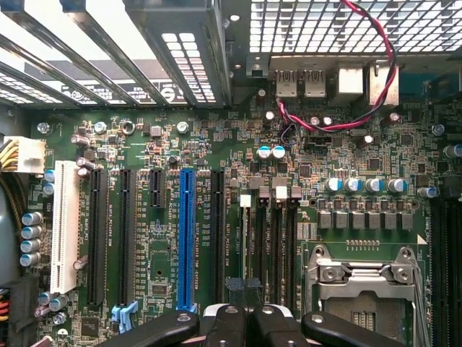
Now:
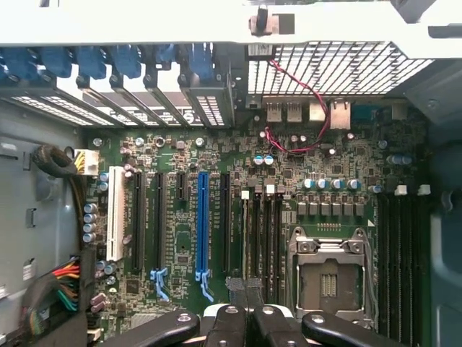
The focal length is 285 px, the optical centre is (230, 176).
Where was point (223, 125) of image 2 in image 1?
[215, 103]
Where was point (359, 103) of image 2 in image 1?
[408, 70]
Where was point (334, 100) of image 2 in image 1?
[375, 62]
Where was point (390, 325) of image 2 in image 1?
out of view
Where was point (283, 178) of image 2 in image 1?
[298, 177]
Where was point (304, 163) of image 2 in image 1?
[327, 156]
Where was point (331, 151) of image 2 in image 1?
[367, 138]
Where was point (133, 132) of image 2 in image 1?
[92, 114]
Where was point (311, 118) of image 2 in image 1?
[341, 91]
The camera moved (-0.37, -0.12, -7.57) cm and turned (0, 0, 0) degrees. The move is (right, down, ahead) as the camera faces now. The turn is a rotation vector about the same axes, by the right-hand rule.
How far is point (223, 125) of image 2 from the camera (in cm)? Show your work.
Same point in image 1: (215, 103)
Lens distortion: small
Corrected for the turn = (215, 103) rotated by (0, 0, 0) degrees = (215, 103)
Parallax in y = 103 − 125 = -22 px
Pixels from centre = 103 − 176 = -73 px
Depth = (focal length × move down − pixels from centre × move ahead) / parallax = (285 × (-0.12) − (-73) × (-7.57)) / (-22) = (-34.2 − 552.61) / (-22) = -586.81 / (-22) = 26.7 cm
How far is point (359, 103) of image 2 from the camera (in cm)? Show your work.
Same point in image 1: (408, 70)
Lens distortion: small
Corrected for the turn = (408, 70) rotated by (0, 0, 0) degrees = (408, 70)
Parallax in x = 408 − 359 = 49 px
Pixels from centre = 408 − 230 = 178 px
Depth = (focal length × move right − pixels from centre × move ahead) / parallax = (285 × (-0.37) − 178 × (-7.57)) / 49 = (-105.45 − (-1347.46)) / 49 = 1242.01 / 49 = 25.3 cm
